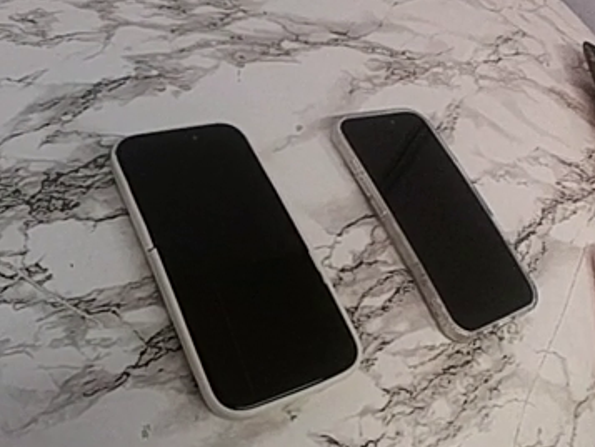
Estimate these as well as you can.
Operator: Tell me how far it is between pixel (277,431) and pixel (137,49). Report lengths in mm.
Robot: They're about 245 millimeters apart.
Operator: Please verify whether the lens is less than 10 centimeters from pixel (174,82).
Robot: Nope.
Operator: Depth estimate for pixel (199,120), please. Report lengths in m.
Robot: It's about 0.315 meters away.
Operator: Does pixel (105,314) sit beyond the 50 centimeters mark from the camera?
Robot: Nope.
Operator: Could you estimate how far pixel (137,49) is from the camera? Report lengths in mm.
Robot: Close to 336 millimeters.
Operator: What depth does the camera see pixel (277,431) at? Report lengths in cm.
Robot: Estimated at 22.7 centimeters.
